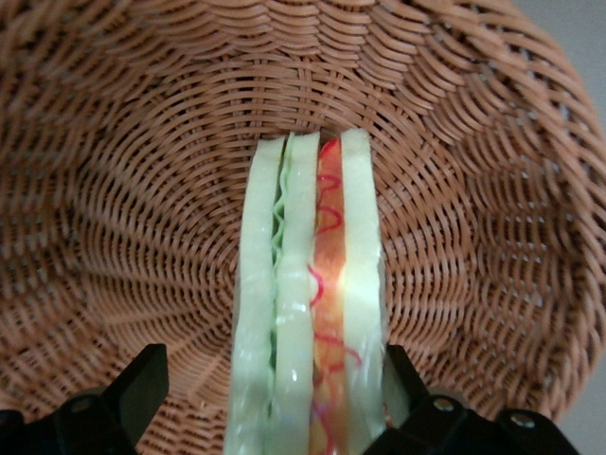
Looking through the camera, pixel [521, 136] is about 135 millimetres away.
Between pixel [373, 104] and the sandwich at [312, 313], the more distant from the lens is pixel [373, 104].
Looking at pixel [364, 78] and pixel [220, 417], what sits nearer the lens is pixel [364, 78].
